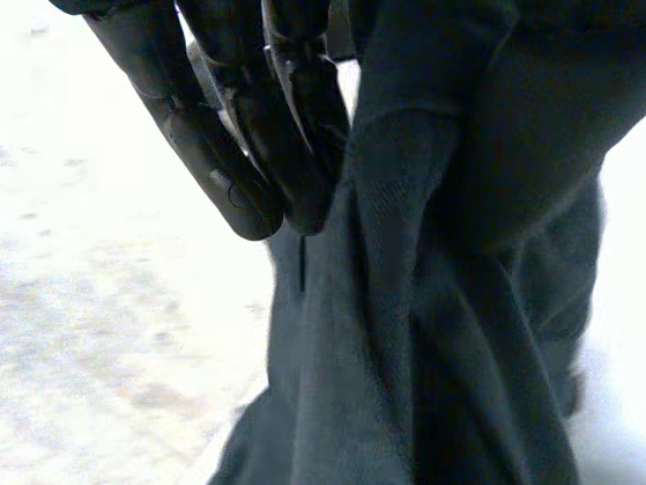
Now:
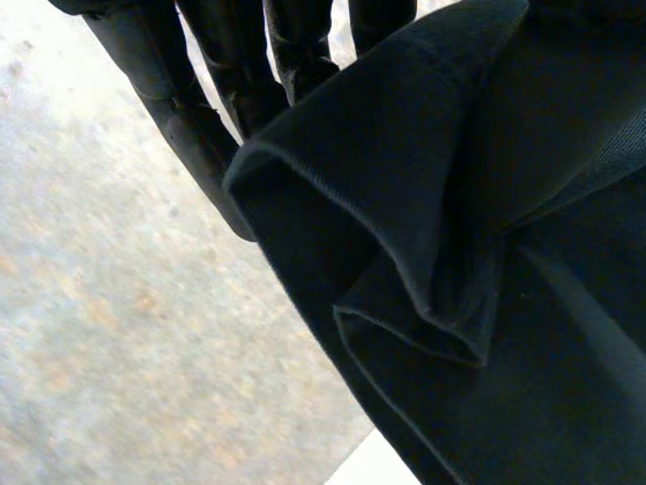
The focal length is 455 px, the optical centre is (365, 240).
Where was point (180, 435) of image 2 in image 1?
out of view
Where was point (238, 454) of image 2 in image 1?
out of view
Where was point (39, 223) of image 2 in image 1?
out of view
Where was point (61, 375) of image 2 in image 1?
out of view
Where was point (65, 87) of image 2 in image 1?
out of view
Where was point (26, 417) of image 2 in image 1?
out of view
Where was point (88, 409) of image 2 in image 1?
out of view
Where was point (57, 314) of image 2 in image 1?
out of view
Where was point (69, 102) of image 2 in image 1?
out of view
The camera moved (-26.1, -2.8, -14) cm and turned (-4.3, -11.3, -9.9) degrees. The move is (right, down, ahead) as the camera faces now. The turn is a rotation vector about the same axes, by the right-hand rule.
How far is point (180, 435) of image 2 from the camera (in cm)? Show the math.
Same point in image 1: out of view, so can't triangulate
Depth by eye ≈ 67.7 cm
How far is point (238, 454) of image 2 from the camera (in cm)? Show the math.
Same point in image 1: out of view, so can't triangulate
Depth by eye ≈ 70.3 cm
